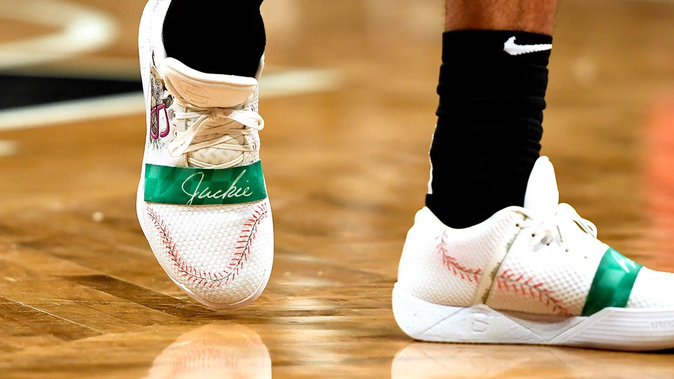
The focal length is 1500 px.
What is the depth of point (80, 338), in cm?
125.5
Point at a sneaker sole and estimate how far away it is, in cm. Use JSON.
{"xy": [570, 327], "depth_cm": 126.5}
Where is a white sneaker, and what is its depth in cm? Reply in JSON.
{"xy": [551, 285], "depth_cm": 125.5}
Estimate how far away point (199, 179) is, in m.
1.318
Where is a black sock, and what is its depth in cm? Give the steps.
Pixel: (487, 123)
Endpoints: (466, 225), (504, 30)
Size in pixels = √((504 − 466)² + (225 − 30)²) = 199 px
Physical size ≈ 16.8 cm
Distance = focal length × physical size / size in pixels = 1500 × 16.8 / 199 = 126.6 cm
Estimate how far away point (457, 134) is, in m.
1.283
